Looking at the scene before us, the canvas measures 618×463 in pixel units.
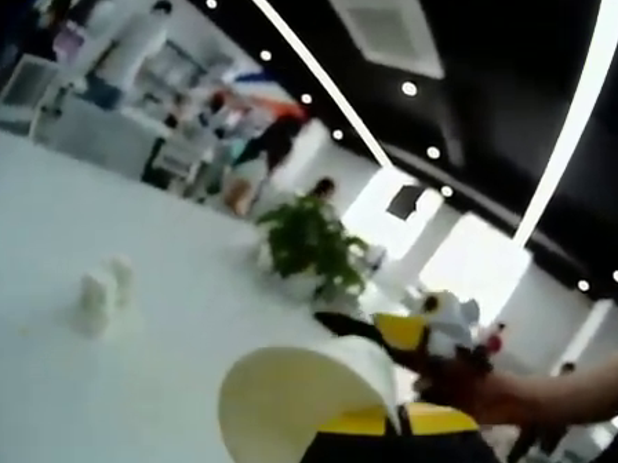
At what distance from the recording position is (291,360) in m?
0.106

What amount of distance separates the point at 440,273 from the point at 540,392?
5348mm

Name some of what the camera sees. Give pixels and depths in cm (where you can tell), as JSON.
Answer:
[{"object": "cream paper cup", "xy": [302, 401], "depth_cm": 10.1}, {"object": "green potted plant", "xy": [312, 245], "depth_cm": 81.0}, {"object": "white worktop", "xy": [71, 408]}]

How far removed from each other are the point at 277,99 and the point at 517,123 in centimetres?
454.5

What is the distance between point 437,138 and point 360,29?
2.417 metres

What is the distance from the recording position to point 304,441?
3.82 inches

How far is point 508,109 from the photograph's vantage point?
233.5 centimetres

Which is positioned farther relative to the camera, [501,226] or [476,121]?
[501,226]

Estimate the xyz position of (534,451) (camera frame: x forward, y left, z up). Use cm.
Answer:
(136.2, -176.2, -181.8)

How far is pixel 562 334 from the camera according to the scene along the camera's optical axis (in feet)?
11.911

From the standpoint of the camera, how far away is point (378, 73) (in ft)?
11.746

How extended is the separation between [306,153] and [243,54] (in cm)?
286.6

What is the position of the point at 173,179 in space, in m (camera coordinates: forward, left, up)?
(2.694, 1.384, 0.546)

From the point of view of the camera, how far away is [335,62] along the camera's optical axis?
13.140ft

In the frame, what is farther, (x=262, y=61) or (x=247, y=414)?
(x=262, y=61)

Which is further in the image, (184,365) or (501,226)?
(501,226)

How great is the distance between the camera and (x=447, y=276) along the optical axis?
500.1cm

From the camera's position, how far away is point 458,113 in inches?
121.58
